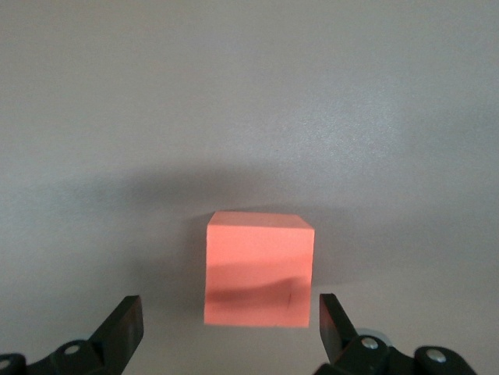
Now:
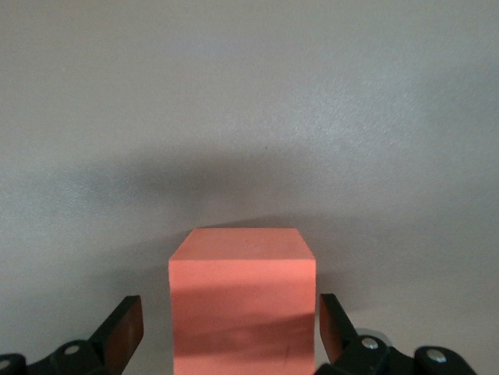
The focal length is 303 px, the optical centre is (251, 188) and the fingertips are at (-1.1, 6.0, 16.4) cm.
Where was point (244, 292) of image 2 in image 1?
[261, 251]
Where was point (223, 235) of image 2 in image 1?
[241, 215]
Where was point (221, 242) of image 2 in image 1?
[241, 218]
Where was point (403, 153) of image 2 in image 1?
[382, 161]
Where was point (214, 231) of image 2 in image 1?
[233, 213]
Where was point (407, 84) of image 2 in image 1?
[387, 108]
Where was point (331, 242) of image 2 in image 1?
[324, 227]
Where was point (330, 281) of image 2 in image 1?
[322, 259]
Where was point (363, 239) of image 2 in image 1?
[350, 226]
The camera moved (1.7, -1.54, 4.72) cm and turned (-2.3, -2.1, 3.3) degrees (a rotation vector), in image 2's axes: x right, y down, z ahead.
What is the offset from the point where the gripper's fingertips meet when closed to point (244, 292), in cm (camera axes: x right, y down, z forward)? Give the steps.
Same point in image 1: (261, 251)
Lens distortion: small
With the camera's turn undone = (261, 251) rotated by (2.3, 2.1, -3.3) degrees = (275, 238)
Disparity in y = 238 - 292 = -54 px
Pixels from centre = 238 - 188 = 50 px
Depth = (focal length * move down - pixels from centre * move ahead) / disparity = (303 * (-1.54) - 50 * 4.72) / (-54) = (-466.62 - 236) / (-54) = -702.62 / (-54) = 13.0 cm
Right of the camera = (x - centre x) * depth / focal length = (244 - 251) * 13.0 / 303 = -0.3 cm
Down from the camera = (y - centre y) * depth / focal length = (292 - 188) * 13.0 / 303 = 4.5 cm
Offset = (right, down, depth) - fingertips = (-0.3, 4.5, 13.0) - (-1.1, 6.0, 16.4) = (0.8, -1.5, -3.4) cm
Between the fingers? no
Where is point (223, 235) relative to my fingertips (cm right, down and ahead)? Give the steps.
Same point in image 1: (241, 215)
Lens distortion: small
With the camera's turn undone = (241, 215) rotated by (2.3, 2.1, -3.3) degrees = (253, 203)
Disparity in y = 203 - 235 = -32 px
Pixels from centre = 203 - 188 = 15 px
Depth = (focal length * move down - pixels from centre * move ahead) / disparity = (303 * (-1.54) - 15 * 4.72) / (-32) = (-466.62 - 70.8) / (-32) = -537.42 / (-32) = 16.8 cm
Right of the camera = (x - centre x) * depth / focal length = (223 - 251) * 16.8 / 303 = -1.6 cm
Down from the camera = (y - centre y) * depth / focal length = (235 - 188) * 16.8 / 303 = 2.6 cm
Offset = (right, down, depth) - fingertips = (-1.6, 2.6, 16.8) - (-1.1, 6.0, 16.4) = (-0.5, -3.4, 0.4) cm
Between the fingers? no
